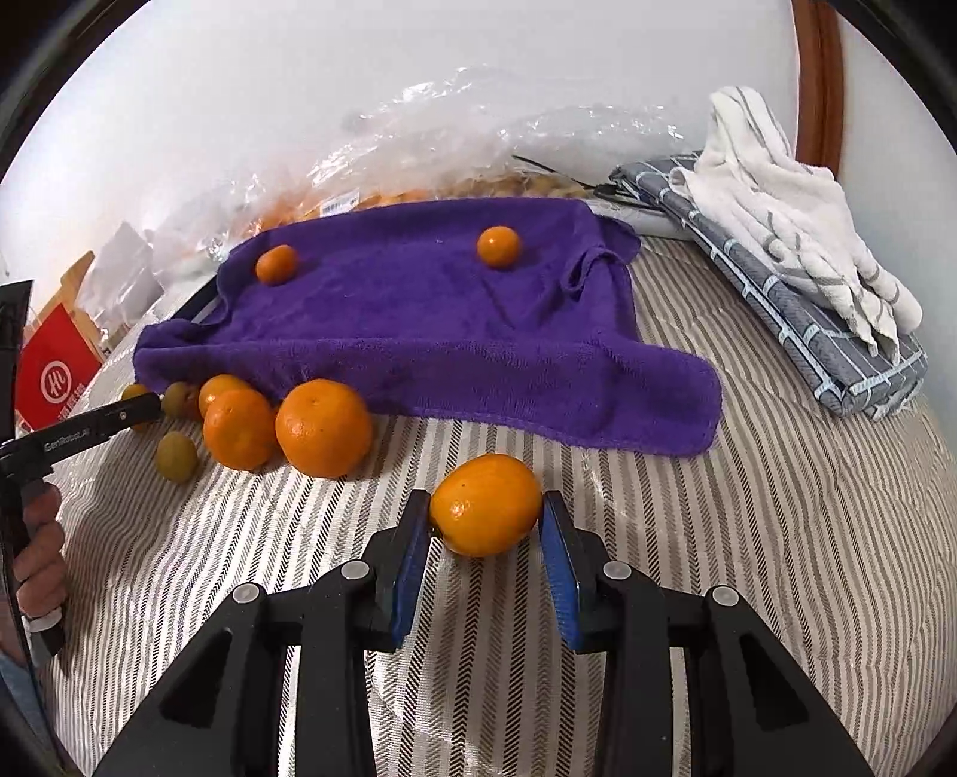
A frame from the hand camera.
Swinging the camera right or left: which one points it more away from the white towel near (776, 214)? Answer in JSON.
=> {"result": "left"}
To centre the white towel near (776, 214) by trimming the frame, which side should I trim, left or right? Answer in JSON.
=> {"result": "left"}
